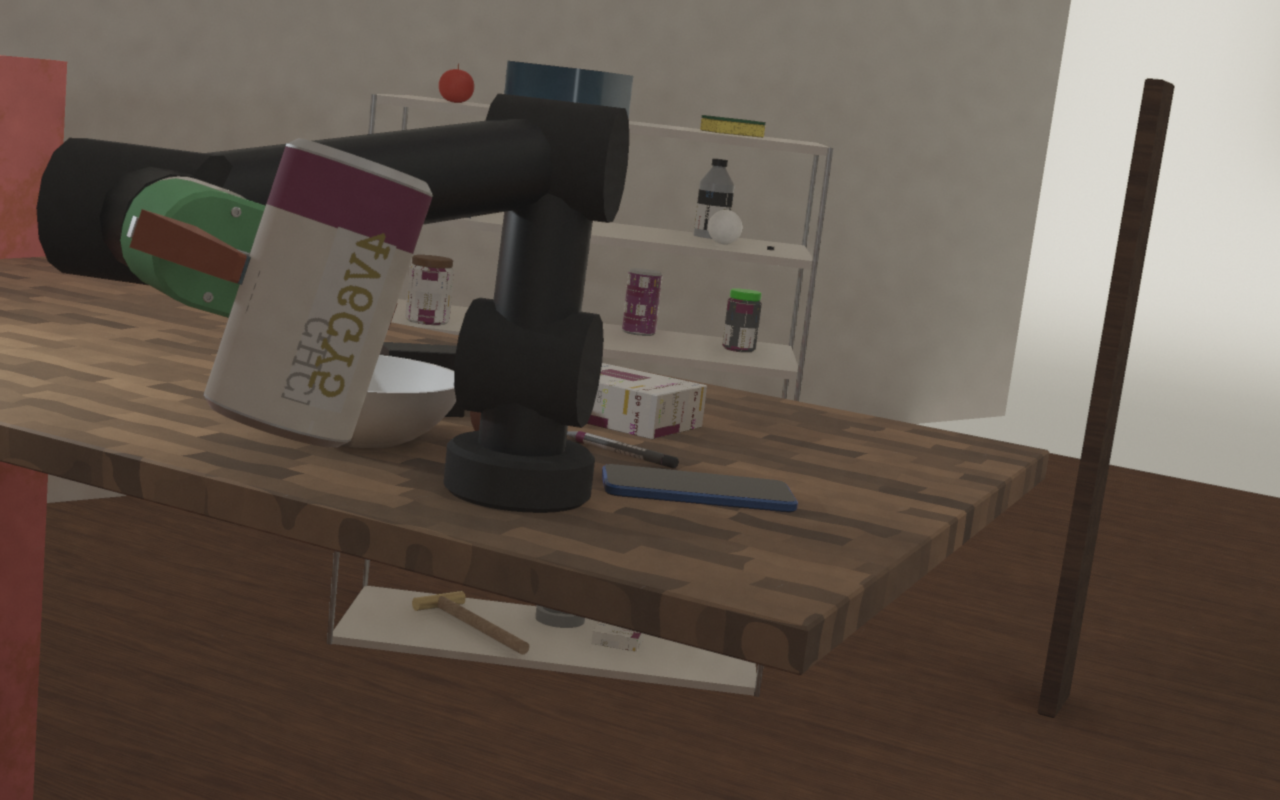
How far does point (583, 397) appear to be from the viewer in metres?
1.109

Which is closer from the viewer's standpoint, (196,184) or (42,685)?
(196,184)

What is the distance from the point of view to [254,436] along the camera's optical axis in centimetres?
122.4

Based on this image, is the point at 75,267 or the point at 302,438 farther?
the point at 75,267

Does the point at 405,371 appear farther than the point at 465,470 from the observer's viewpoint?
Yes

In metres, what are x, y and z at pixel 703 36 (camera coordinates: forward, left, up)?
(4.745, -0.187, 1.070)

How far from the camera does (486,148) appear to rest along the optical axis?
1045 millimetres

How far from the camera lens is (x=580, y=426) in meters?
1.115

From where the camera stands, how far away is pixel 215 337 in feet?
5.302

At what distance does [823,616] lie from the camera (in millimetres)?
950

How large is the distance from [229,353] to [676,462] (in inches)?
24.90

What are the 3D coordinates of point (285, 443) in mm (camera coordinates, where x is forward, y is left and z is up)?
(1213, 267, -33)

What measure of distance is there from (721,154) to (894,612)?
181.8 cm

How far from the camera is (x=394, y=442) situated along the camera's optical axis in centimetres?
122.6

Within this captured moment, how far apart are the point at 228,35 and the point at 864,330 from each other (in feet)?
8.478

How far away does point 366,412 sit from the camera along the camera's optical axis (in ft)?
3.883

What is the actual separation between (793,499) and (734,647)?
260mm

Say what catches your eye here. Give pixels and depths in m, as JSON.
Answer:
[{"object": "can", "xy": [317, 295], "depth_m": 0.672}]
